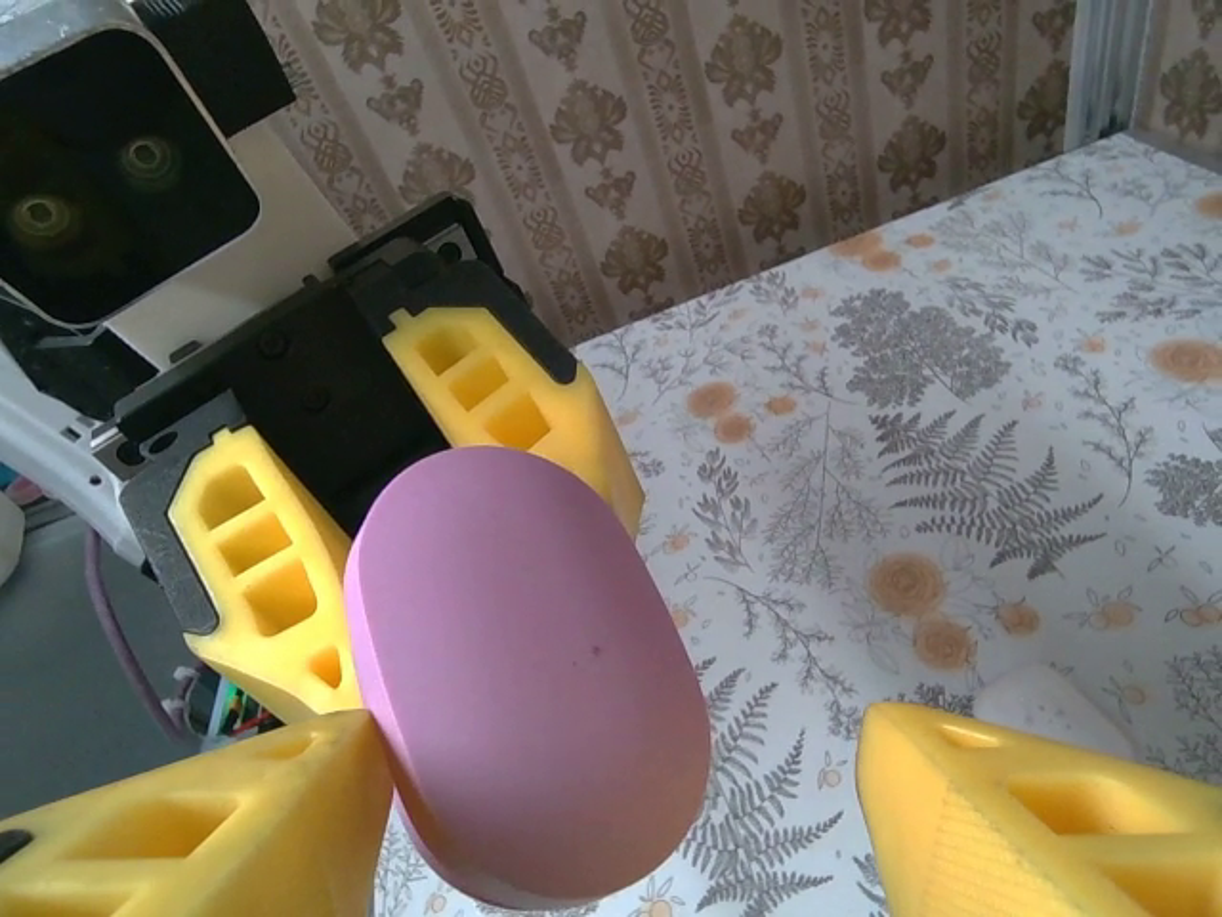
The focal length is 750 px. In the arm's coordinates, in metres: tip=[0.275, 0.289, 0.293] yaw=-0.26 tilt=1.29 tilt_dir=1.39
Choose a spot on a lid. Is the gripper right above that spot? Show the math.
Lid: at (526, 669)
Spot straight below the gripper: (626, 742)
Error right in the image ~ -0.010 m
Error up in the image ~ 0.006 m
Image right, in the arm's axes = (cos(yaw), sin(yaw)) = (cos(-0.26), sin(-0.26)) = (0.966, -0.257)
Image up, in the arm's axes = (-sin(yaw), cos(yaw)) = (0.257, 0.966)
Move = error right * image right + error up * image up = -0.010 * (0.966, -0.257) + 0.006 * (0.257, 0.966) = (-0.008, 0.008) m
Target = tip + move = (0.275, 0.289) + (-0.008, 0.008) = (0.267, 0.297) m
Length of the move = sqrt((-0.008)**2 + 0.008**2) = 0.011 m
Lined up (within 0.02 m)? 0.011 < 0.02, so yes
